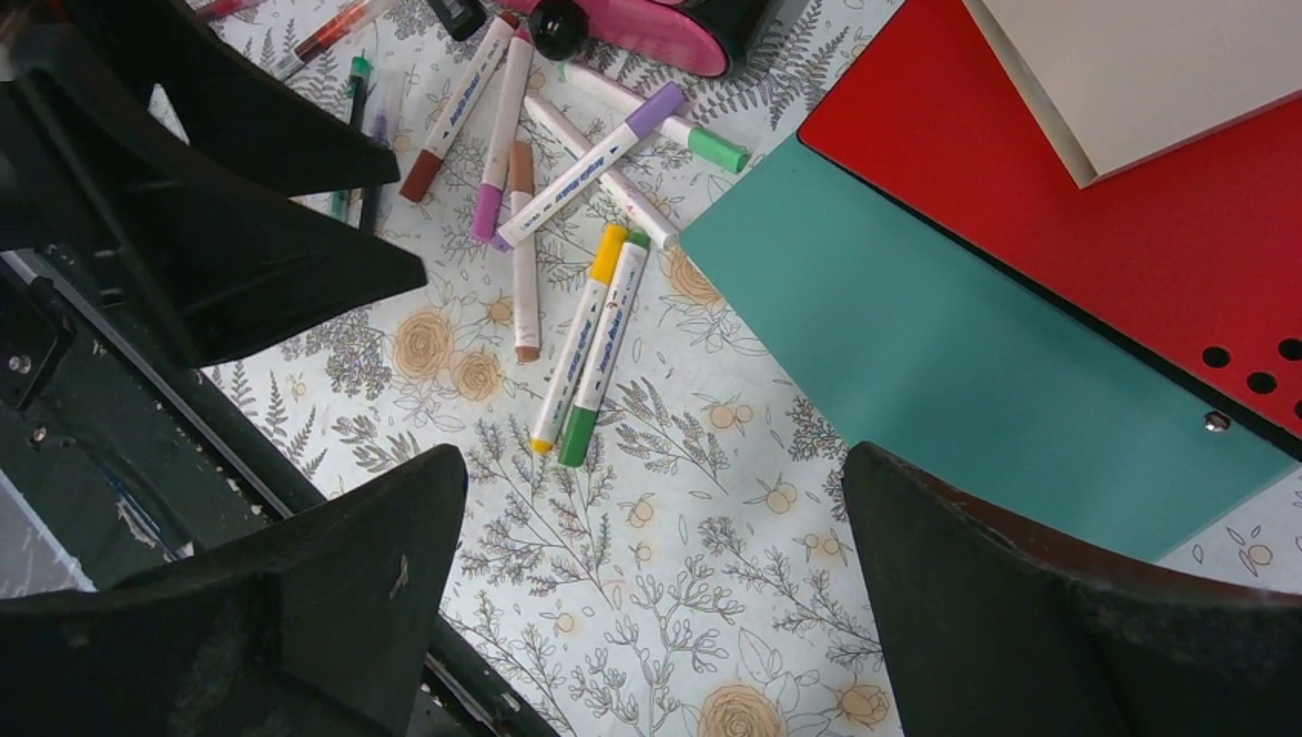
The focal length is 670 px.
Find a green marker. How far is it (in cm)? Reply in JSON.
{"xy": [611, 326], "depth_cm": 33.3}
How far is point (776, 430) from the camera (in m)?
0.311
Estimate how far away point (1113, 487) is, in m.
0.252
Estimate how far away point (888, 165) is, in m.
0.296
